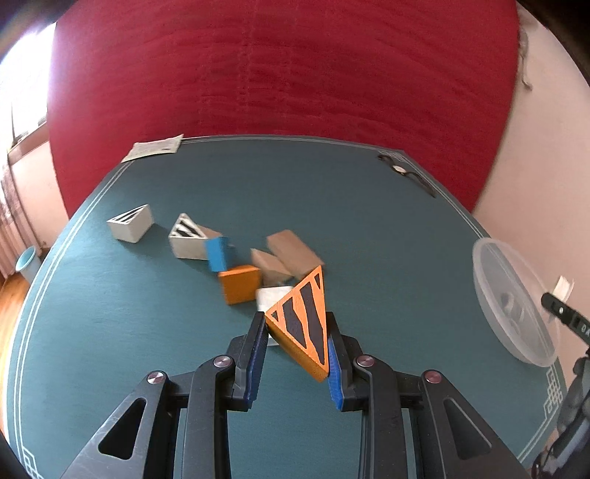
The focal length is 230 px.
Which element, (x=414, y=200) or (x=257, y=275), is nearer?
(x=257, y=275)

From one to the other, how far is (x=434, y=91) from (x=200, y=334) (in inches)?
31.62

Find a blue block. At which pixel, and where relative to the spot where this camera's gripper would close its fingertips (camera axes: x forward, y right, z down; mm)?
(218, 253), offset (56, -67, -40)

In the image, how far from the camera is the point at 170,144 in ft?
1.43

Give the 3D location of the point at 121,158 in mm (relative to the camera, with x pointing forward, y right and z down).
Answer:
(482, -523, -303)

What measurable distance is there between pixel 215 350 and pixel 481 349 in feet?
0.88

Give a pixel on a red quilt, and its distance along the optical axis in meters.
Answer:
(276, 74), 0.427 meters

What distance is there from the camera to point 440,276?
246mm

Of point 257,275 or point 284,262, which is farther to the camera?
point 284,262

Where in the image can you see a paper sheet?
[154, 149]

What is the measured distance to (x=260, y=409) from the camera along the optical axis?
5.27 inches

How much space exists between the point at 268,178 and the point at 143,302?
0.27 meters

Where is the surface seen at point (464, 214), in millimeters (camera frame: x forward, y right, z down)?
(379, 354, -93)

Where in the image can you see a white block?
[271, 296]

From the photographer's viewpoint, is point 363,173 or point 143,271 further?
point 363,173

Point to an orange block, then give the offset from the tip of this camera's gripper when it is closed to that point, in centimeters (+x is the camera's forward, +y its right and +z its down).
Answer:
(239, 283), offset (4.3, -4.5, -1.6)

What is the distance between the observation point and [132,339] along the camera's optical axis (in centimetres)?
15.0

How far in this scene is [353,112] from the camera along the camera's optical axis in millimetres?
516

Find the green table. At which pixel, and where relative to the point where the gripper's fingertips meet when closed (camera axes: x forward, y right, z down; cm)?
[110,331], offset (1.9, -17.0, 3.1)

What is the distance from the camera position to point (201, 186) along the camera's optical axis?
1.052 ft

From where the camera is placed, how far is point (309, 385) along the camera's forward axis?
150 mm

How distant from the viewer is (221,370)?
0.07 metres

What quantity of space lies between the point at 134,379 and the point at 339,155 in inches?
20.77
